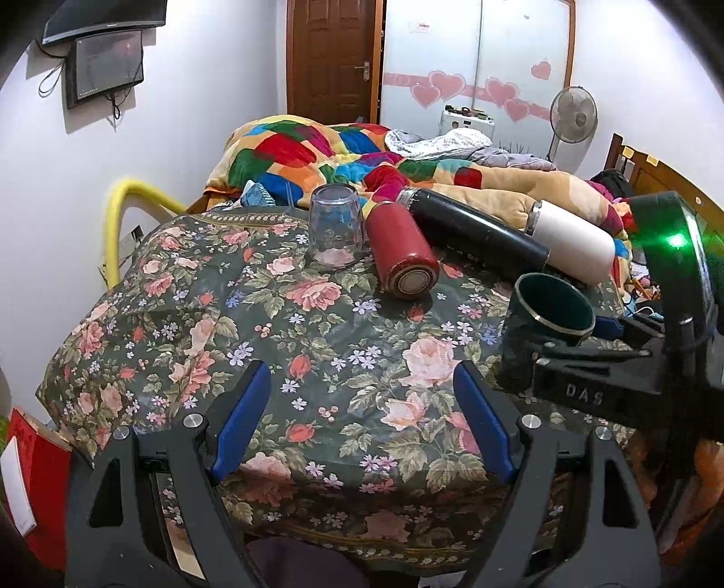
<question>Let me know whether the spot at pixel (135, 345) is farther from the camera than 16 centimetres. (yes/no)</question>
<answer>Yes.</answer>
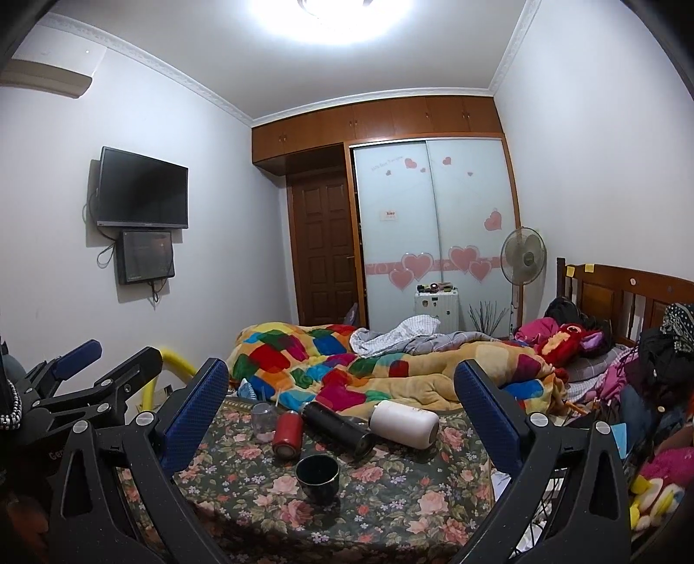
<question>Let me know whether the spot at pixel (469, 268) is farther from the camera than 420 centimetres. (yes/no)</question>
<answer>No.</answer>
